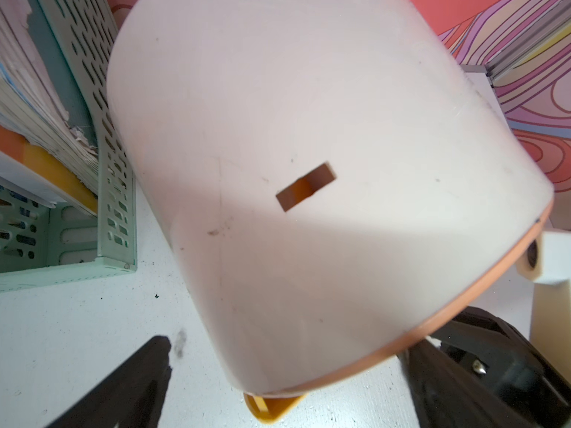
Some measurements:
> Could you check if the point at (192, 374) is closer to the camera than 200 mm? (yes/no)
No
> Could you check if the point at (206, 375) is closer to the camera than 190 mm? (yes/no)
No
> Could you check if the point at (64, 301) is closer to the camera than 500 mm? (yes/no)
Yes
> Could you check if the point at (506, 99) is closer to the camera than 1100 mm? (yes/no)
Yes
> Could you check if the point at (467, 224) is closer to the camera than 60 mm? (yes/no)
No
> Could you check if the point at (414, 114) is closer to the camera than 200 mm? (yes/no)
Yes
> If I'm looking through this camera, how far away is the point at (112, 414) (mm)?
About 68 mm
